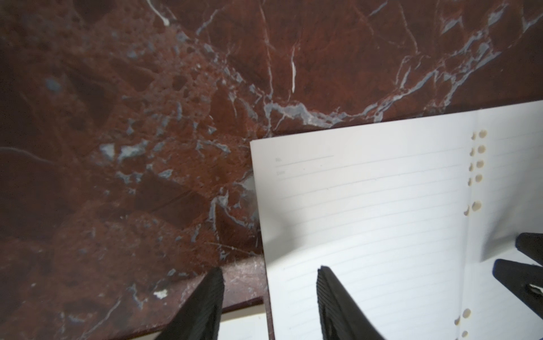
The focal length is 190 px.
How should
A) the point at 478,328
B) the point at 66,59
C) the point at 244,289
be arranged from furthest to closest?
the point at 478,328
the point at 244,289
the point at 66,59

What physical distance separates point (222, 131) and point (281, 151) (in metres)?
0.03

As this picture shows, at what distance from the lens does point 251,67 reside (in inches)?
3.65

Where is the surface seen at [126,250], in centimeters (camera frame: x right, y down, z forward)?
(-7.1, 3.7, 9.4)

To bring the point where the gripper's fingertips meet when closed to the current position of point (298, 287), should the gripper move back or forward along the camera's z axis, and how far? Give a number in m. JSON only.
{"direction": "forward", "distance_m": 0.023}

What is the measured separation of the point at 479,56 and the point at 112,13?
20.3cm

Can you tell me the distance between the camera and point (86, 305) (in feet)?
0.31

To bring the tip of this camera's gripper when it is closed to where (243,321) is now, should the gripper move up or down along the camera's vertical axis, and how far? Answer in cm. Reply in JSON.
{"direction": "down", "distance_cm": 3.0}

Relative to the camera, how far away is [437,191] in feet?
0.42

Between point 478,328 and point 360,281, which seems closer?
point 360,281

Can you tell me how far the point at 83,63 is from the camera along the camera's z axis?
79 mm

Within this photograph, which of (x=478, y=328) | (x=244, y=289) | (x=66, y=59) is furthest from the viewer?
(x=478, y=328)

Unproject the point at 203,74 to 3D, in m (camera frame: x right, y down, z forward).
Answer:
(-0.031, -0.041, 0.089)

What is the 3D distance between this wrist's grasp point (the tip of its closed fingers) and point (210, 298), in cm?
3.0

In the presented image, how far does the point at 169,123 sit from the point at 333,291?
0.10 m

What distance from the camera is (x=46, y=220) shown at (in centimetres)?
8.4

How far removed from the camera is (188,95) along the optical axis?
0.292 ft

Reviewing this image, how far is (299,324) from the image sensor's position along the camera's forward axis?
12.3 centimetres

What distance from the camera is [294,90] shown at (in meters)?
0.10

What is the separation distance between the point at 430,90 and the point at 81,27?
0.591 ft

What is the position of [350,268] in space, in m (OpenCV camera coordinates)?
(0.052, 0.060, 0.124)

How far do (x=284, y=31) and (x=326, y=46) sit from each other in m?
0.02

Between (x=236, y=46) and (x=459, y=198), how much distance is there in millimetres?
174

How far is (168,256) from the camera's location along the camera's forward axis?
0.10m

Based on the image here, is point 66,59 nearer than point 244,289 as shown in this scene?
Yes

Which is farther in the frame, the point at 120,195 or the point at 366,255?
the point at 366,255

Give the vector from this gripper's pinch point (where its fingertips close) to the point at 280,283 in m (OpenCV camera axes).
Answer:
(0.006, 0.014, 0.020)
